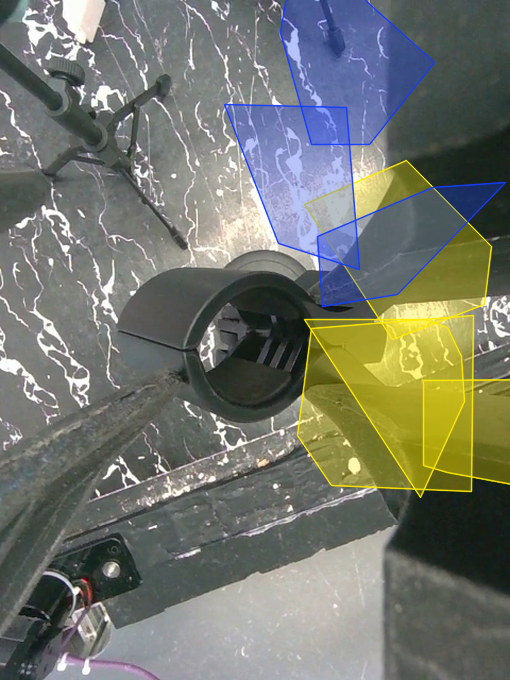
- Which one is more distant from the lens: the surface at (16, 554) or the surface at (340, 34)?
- The surface at (340, 34), it's more distant.
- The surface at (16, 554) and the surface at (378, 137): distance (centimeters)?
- 44.1 centimeters or so.
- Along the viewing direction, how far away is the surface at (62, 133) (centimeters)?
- Roughly 41.3 centimeters from the viewpoint.
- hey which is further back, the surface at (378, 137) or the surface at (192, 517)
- Looks like the surface at (192, 517).
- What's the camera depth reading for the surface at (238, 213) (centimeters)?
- I'd say 42.4 centimeters.
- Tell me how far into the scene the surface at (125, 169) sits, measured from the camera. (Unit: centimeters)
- It's roughly 39.5 centimeters from the lens.
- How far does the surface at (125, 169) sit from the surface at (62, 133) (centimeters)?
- Estimated: 8.5 centimeters.
